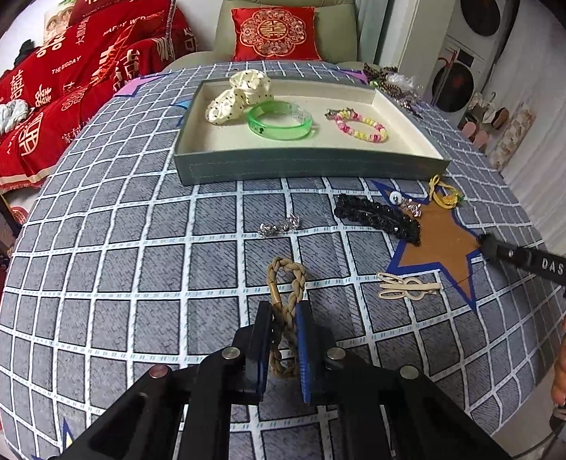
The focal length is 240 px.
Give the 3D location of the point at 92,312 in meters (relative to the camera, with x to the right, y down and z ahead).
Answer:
(-0.141, 0.057, 0.124)

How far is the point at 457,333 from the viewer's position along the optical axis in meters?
0.14

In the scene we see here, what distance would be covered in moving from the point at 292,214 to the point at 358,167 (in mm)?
84

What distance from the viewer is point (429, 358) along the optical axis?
0.409 feet

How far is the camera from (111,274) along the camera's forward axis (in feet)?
0.47

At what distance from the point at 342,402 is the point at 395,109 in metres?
0.38

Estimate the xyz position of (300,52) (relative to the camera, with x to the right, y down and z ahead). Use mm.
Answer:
(81, -830, 870)

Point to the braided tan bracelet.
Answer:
(287,315)

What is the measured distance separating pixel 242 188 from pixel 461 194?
0.27 metres

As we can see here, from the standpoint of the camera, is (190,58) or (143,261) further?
(190,58)

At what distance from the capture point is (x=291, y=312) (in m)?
0.12

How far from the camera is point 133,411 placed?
4.2cm

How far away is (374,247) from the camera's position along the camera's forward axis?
0.18 metres

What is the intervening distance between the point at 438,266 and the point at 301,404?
15.6 cm

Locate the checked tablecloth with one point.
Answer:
[129, 253]

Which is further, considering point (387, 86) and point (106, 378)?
point (387, 86)

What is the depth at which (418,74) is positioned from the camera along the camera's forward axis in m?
1.00

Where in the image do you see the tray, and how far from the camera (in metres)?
(313, 163), 0.203 metres

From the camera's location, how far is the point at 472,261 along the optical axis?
7.01 inches

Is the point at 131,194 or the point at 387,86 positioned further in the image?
the point at 387,86
